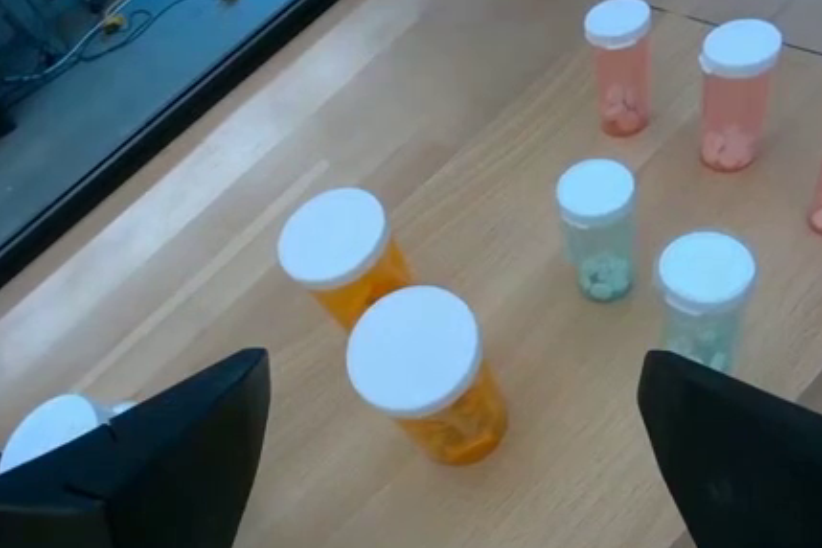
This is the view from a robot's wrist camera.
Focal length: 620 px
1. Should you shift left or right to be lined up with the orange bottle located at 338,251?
Left.
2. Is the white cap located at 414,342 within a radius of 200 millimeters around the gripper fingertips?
Yes.
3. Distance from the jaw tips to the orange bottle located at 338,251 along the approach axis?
126 millimeters.
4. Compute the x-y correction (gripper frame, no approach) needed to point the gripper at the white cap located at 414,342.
5 millimeters left / 31 millimeters down.
